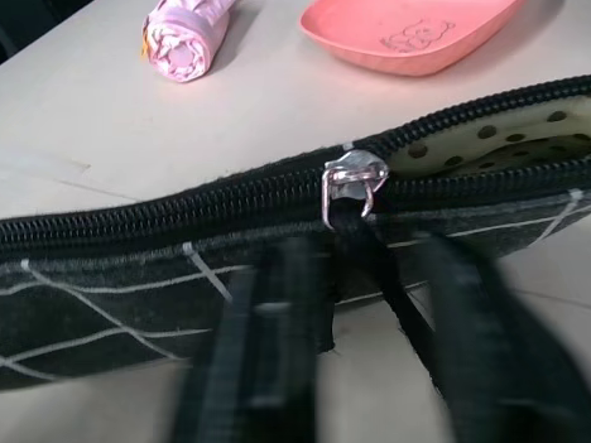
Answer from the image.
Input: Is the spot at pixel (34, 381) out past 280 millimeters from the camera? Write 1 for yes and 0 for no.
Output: 0
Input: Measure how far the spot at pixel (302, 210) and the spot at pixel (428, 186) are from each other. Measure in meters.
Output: 0.024 meters.
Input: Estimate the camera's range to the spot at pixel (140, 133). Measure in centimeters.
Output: 36.2 centimeters.
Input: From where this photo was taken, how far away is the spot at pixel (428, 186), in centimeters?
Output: 9.2 centimeters.
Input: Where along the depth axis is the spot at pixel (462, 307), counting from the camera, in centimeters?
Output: 7.2 centimeters.
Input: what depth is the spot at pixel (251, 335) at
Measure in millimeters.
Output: 66 millimeters.
